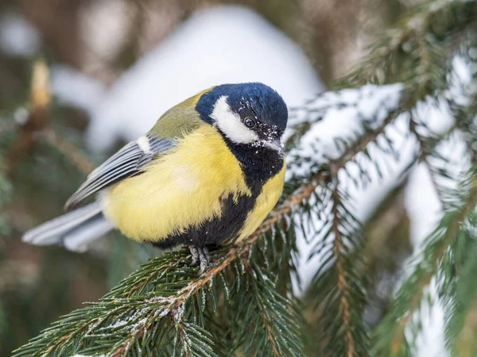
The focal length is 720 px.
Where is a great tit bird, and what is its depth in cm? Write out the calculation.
Location: (185, 178)
Edge pixels: (30, 242), (285, 125)
Span in the image = sqrt((285 - 30)^2 + (242 - 125)^2) = 281 px
Real span: about 11.8 cm
Depth = focal length * real span / span in the image = 720 * 11.8 / 281 = 30.2 cm
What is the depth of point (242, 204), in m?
0.294
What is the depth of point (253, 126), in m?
0.303
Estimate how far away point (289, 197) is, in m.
0.308
